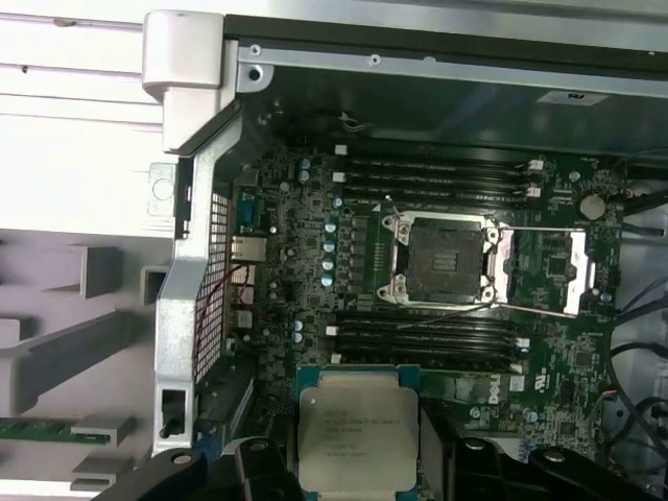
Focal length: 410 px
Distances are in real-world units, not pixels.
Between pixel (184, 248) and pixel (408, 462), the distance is 129 mm.
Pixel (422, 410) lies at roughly 139 mm from the camera.
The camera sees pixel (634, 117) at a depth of 230 mm.
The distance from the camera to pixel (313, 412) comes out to 142 mm.
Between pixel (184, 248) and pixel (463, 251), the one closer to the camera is pixel (184, 248).
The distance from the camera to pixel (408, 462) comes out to 144 mm.
